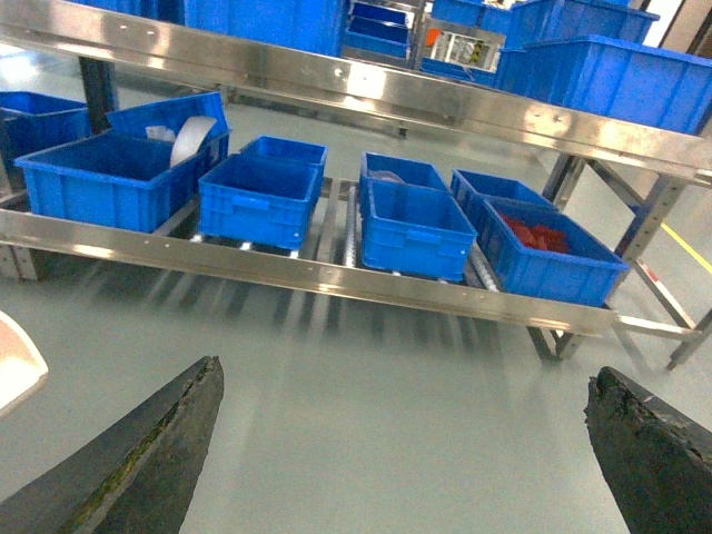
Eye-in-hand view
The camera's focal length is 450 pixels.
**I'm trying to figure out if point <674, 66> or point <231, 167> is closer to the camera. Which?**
point <674, 66>

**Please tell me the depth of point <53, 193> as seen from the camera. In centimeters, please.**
117.5 cm

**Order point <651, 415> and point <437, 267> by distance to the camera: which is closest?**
point <651, 415>

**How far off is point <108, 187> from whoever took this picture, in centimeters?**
116.4 cm

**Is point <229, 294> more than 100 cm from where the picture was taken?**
yes

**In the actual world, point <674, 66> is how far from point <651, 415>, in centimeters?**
123.4 cm

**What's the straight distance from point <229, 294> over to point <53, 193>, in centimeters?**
64.5 cm

